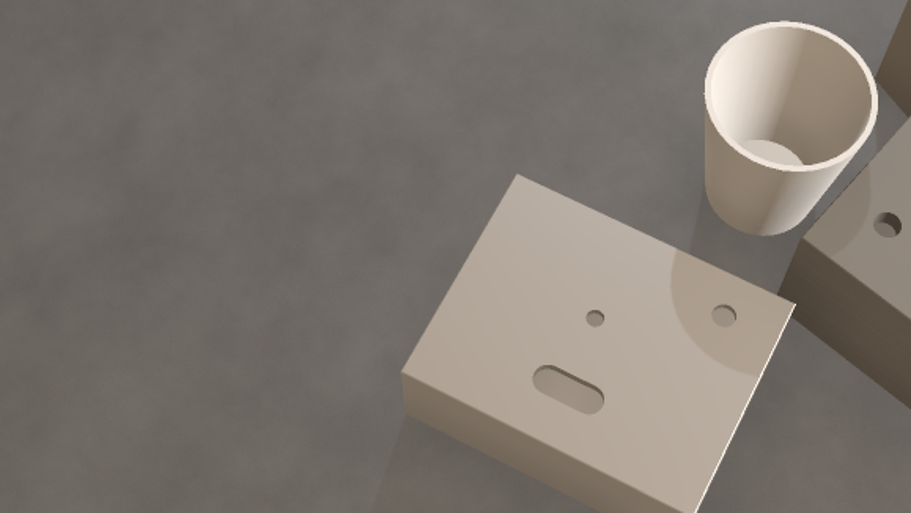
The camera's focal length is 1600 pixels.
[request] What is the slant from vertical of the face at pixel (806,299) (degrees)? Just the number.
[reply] 0
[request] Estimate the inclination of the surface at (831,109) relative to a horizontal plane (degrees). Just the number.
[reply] 82
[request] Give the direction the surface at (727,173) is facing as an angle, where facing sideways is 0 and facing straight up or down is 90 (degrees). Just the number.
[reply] 7
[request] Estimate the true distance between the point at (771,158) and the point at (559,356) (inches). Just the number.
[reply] 7
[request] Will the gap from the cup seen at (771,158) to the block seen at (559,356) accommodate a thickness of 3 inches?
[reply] No.
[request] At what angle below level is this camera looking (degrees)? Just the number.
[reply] 65
